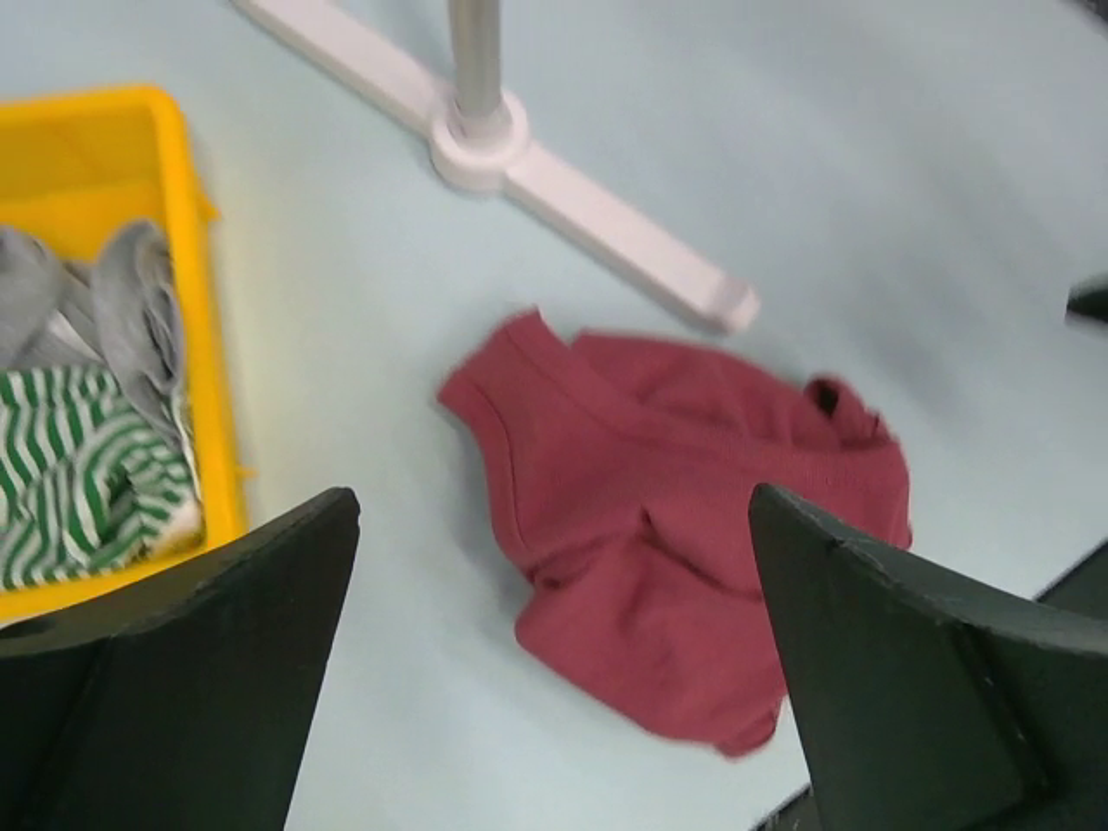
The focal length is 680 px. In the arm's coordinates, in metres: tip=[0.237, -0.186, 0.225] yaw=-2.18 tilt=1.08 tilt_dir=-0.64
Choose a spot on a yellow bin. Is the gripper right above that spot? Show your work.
Yellow bin: at (97, 160)
Spot straight below the gripper: (536, 529)
Gap right in the image ≈ -0.237 m
Gap up in the image ≈ 0.199 m
Image right, in the arm's axes = (cos(yaw), sin(yaw)) = (cos(-2.18), sin(-2.18)) = (-0.572, -0.820)
Image up, in the arm's axes = (-sin(yaw), cos(yaw)) = (0.820, -0.572)
Move = gap right * image right + gap up * image up = -0.237 * (-0.572, -0.820) + 0.199 * (0.820, -0.572) = (0.299, 0.081) m
Goal = tip + move = (0.237, -0.186) + (0.299, 0.081) = (0.536, -0.105) m
Distance to move = sqrt(0.299^2 + 0.081^2) = 0.310 m
Lined up (within 0.02 m)? 0.310 >= 0.02, so no
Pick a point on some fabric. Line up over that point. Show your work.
Fabric: at (629, 449)
Spot straight below the gripper: (536, 529)
Gap right in the image ≈ 0.043 m
Gap up in the image ≈ 0.038 m
Image right, in the arm's axes = (cos(yaw), sin(yaw)) = (cos(-2.18), sin(-2.18)) = (-0.572, -0.820)
Image up, in the arm's axes = (-sin(yaw), cos(yaw)) = (0.820, -0.572)
Move = gap right * image right + gap up * image up = 0.043 * (-0.572, -0.820) + 0.038 * (0.820, -0.572) = (0.007, -0.057) m
Goal = tip + move = (0.237, -0.186) + (0.007, -0.057) = (0.244, -0.243) m
Distance to move = sqrt(0.007^2 + (-0.057)^2) = 0.057 m
Lined up to begin with (within 0.02 m)? 0.057 >= 0.02, so no
